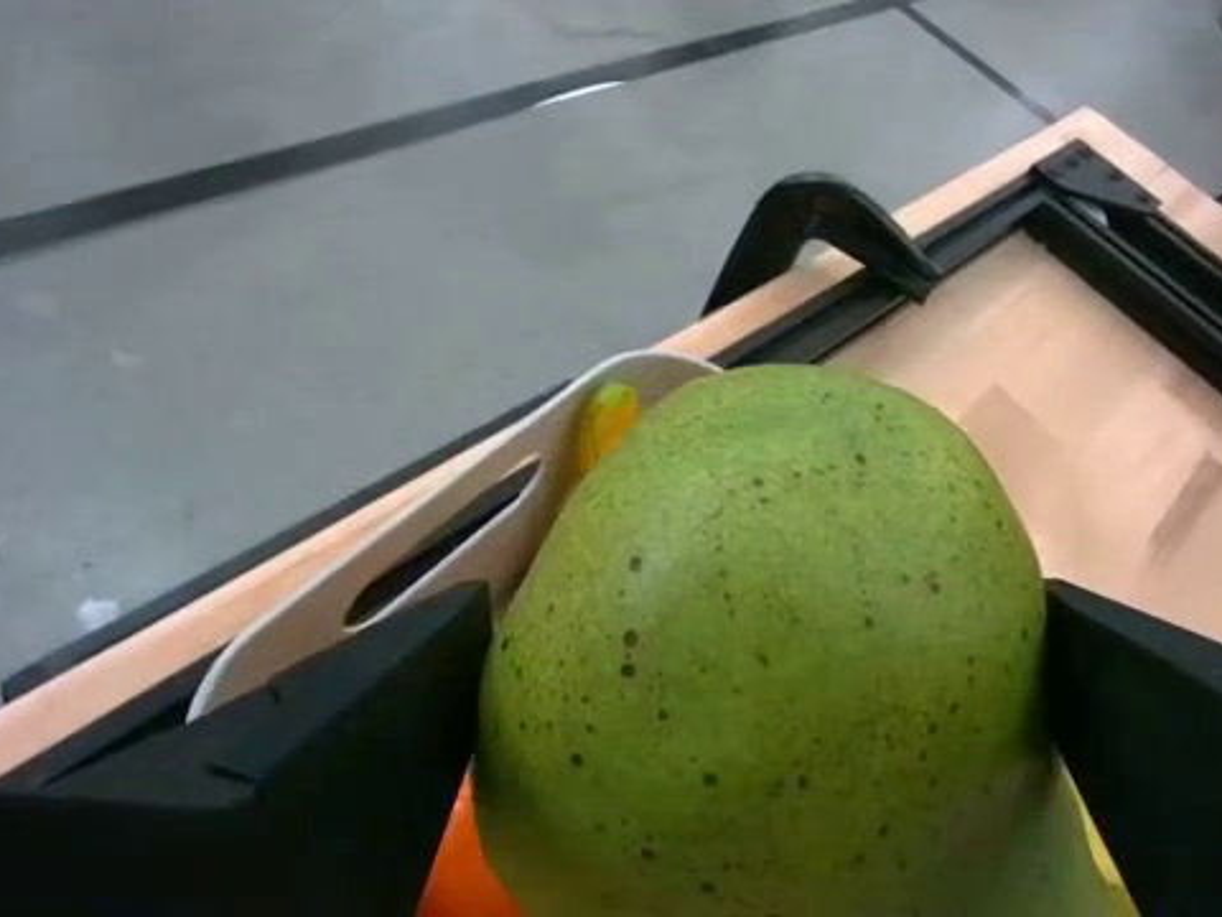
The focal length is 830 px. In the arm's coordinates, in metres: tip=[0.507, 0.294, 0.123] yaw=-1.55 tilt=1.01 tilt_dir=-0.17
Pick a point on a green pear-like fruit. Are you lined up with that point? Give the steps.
Green pear-like fruit: at (765, 742)
Where the gripper would land if lowered straight down: (765, 610)
Offset right in the picture ≈ -0.009 m
Offset up in the picture ≈ -0.024 m
Picture right, in the arm's axes = (cos(yaw), sin(yaw)) = (cos(-1.55), sin(-1.55)) = (0.021, -1.000)
Picture up, in the arm's axes = (-sin(yaw), cos(yaw)) = (1.000, 0.021)
Move = offset right × picture right + offset up × picture up = -0.009 × (0.021, -1.000) + (-0.024) × (1.000, 0.021) = (-0.024, 0.008) m
Goal = tip + move = (0.507, 0.294) + (-0.024, 0.008) = (0.483, 0.302) m
Length of the move = √((-0.024)² + 0.008²) = 0.025 m
Lined up (within 0.02 m)? 0.025 ≥ 0.02, so no
